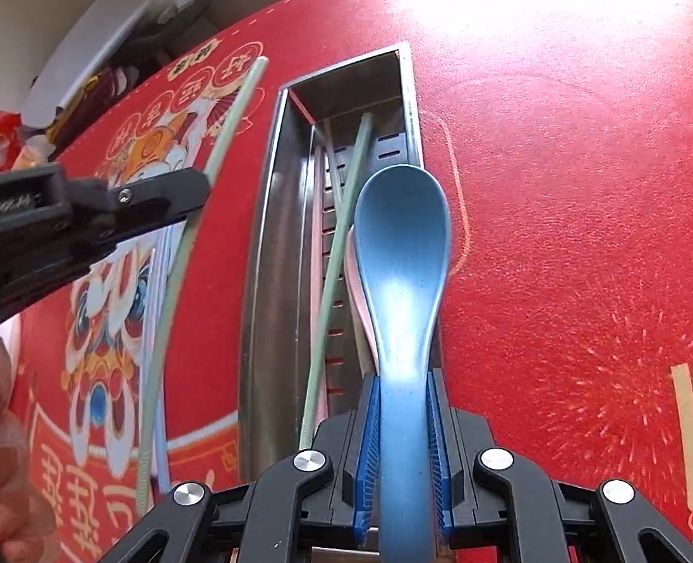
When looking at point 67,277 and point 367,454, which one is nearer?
point 367,454

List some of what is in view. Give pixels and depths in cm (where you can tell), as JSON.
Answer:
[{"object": "green chopstick", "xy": [339, 241], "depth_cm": 22.6}, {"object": "pink spoon", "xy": [362, 314]}, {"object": "blue spoon", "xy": [402, 253], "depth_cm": 14.1}]

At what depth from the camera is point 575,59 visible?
0.211 m

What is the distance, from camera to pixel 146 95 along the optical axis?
0.506 meters

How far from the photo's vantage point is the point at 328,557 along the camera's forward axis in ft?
0.422

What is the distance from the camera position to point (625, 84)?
18.7 centimetres

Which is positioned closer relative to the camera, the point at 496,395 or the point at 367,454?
the point at 367,454

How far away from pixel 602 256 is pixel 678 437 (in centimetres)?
9.7

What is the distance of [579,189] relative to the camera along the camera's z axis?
17.9cm

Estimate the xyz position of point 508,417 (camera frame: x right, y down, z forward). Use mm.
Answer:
(71, 61, 156)

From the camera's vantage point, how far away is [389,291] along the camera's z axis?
132 millimetres

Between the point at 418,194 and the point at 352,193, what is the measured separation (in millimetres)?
97

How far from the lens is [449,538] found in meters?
0.061

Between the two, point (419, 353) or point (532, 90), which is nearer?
point (419, 353)

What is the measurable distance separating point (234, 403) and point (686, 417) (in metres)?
0.244

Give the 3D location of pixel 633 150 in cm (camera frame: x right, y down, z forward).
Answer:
(16.2, -7.9, 17.2)

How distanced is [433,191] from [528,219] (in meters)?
0.073

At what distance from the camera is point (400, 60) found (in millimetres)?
215
